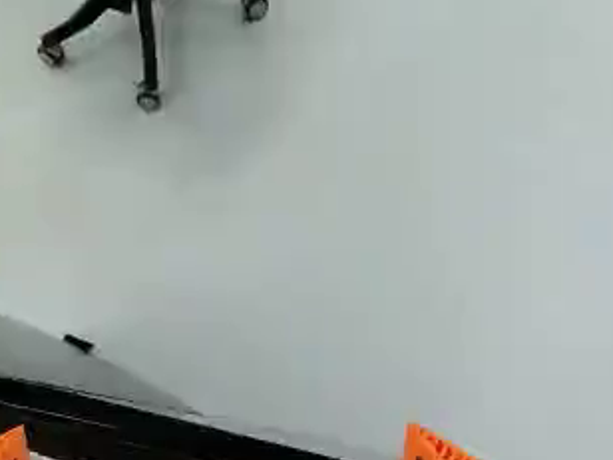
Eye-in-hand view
Between the surface at [478, 401] and the surface at [339, 202], the object deeper in the scene is the surface at [339, 202].
From the look of it, the surface at [578, 28] is 134.1 cm from the camera.
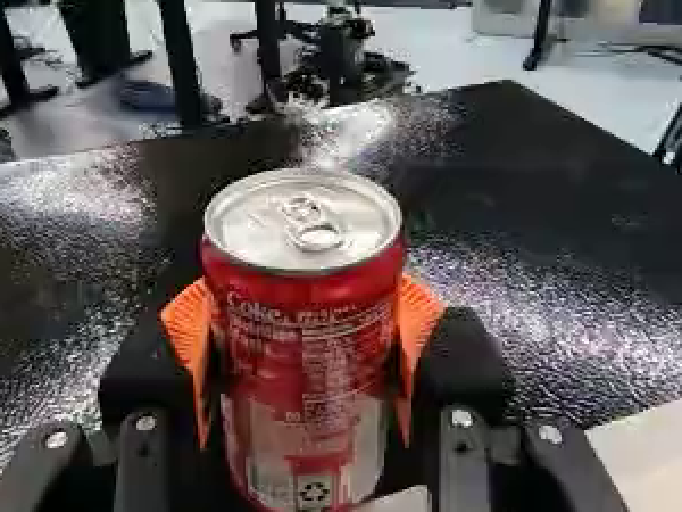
Between the surface at [298, 271] and the surface at [98, 208], the object deeper in the scene is the surface at [98, 208].
From the look of it, the surface at [428, 246] is 31.6 cm from the camera.
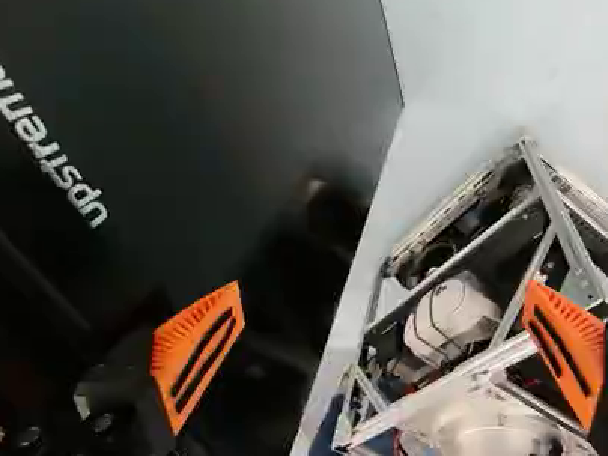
Between the surface at [218, 318] and the surface at [447, 45], the object deeper in the scene is the surface at [447, 45].
From the look of it, the surface at [489, 259] is 60.1 cm from the camera.
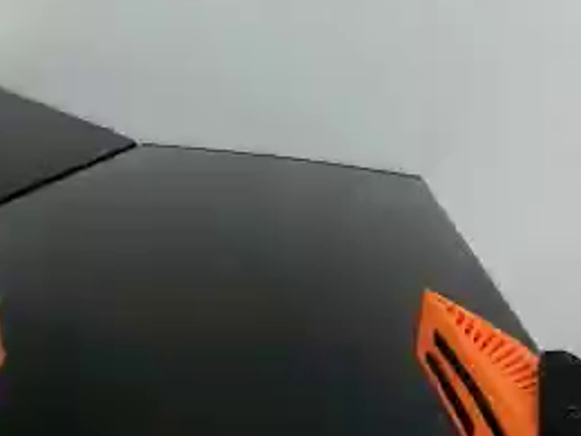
From the look of it, the surface at [345, 150] is 87.8 cm from the camera.
